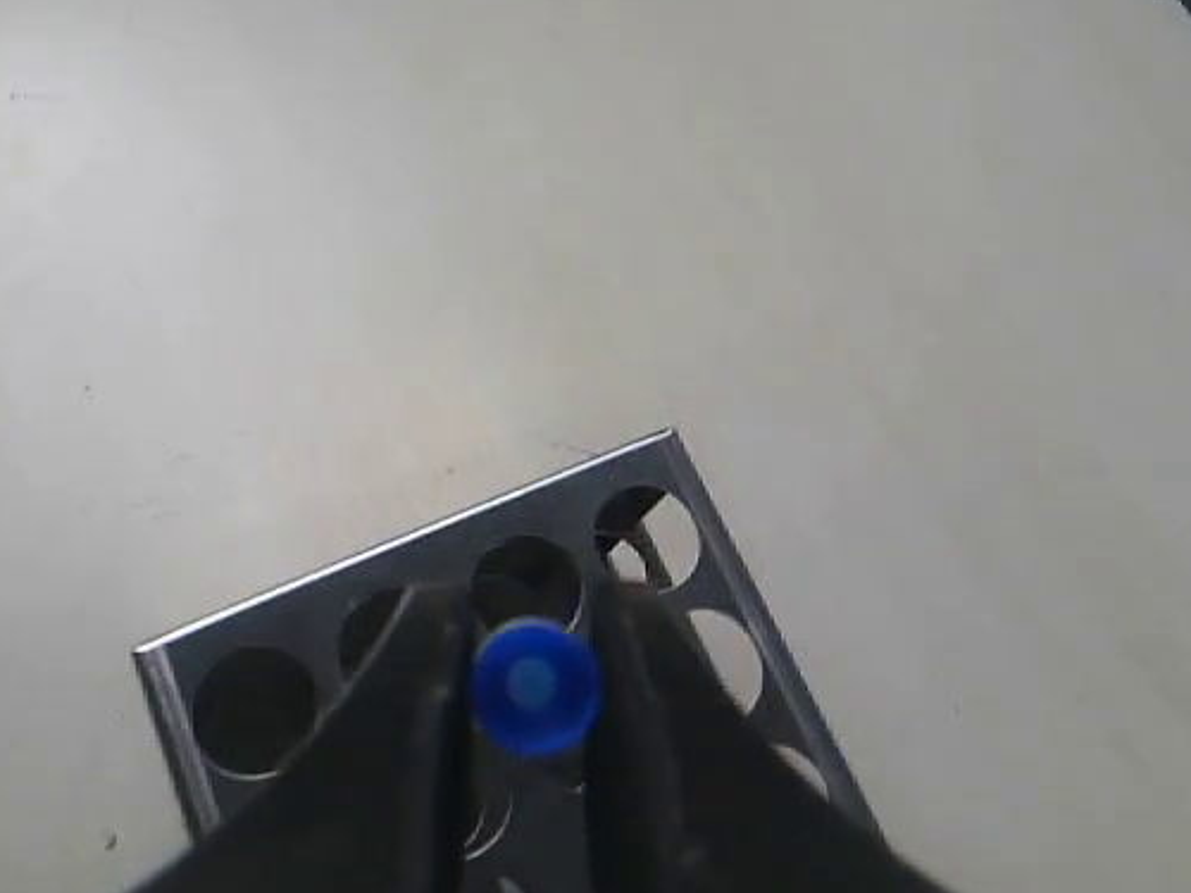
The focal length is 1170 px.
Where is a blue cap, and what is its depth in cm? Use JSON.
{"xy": [534, 684], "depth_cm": 11.2}
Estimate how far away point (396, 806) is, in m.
0.077
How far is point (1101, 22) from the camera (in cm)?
44.2
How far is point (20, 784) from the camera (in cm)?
26.9
